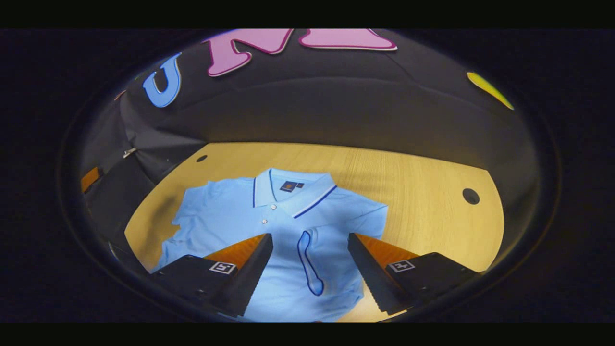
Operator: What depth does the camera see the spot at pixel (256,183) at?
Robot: 323 mm
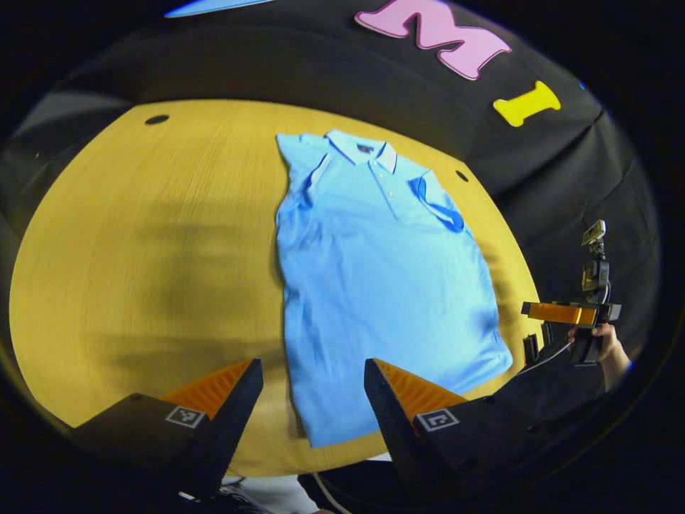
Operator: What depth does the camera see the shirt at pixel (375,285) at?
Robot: 257 mm
